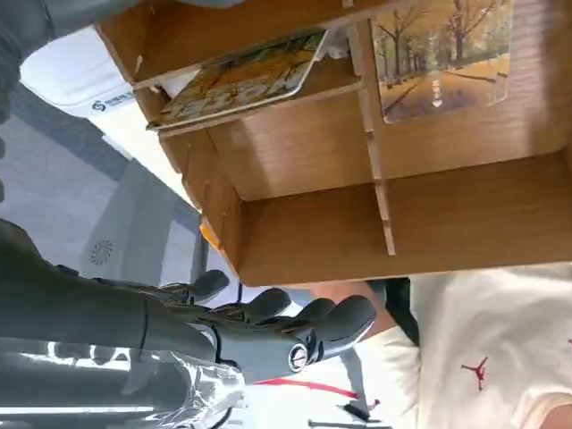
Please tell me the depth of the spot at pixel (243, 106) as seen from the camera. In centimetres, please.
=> about 11.5 centimetres
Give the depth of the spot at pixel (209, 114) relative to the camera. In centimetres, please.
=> about 11.9 centimetres
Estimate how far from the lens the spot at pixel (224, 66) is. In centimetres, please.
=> about 15.2 centimetres
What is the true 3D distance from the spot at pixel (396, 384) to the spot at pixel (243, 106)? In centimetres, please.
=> about 75.8 centimetres
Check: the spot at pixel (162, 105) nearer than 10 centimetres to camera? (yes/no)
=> no
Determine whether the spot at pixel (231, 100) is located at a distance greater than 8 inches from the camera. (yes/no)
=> no
